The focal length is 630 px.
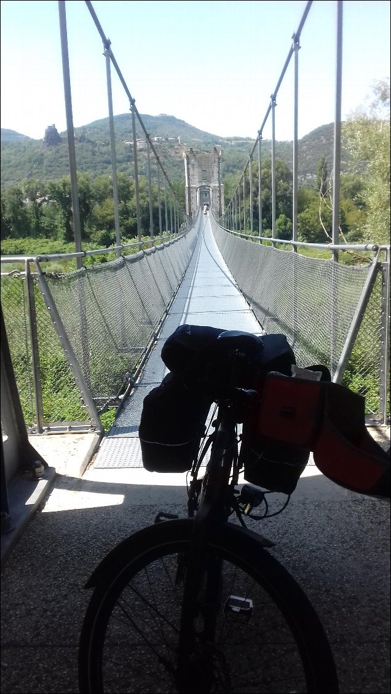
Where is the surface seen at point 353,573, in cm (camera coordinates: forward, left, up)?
(186, -47, -67)

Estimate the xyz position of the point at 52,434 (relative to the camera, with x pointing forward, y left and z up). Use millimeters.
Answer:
(3404, 774, -474)

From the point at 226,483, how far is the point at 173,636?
41 cm

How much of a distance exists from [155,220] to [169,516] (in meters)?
26.0

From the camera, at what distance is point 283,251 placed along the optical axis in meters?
5.85

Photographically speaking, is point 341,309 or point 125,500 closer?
point 125,500

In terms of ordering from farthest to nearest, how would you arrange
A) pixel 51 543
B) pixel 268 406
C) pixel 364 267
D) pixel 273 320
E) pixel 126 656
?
pixel 273 320
pixel 364 267
pixel 51 543
pixel 126 656
pixel 268 406

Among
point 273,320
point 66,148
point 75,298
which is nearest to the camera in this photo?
point 75,298

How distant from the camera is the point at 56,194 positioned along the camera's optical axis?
154 inches

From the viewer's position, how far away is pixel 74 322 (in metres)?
3.60

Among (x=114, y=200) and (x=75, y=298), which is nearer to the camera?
(x=75, y=298)

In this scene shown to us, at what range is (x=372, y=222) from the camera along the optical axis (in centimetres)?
189

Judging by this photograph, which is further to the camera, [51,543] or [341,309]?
[341,309]

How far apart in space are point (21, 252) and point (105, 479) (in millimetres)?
1053

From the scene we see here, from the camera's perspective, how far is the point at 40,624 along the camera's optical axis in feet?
5.69

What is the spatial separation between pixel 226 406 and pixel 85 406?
7.91 feet

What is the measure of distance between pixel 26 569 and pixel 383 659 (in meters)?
1.13

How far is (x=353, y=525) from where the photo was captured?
7.20 ft

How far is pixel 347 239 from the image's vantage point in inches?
127

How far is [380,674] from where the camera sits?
55.6 inches

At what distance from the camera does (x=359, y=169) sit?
254 centimetres

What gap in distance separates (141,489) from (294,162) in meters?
4.88

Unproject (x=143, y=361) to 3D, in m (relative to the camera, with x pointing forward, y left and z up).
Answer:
(5.65, 0.47, -0.13)
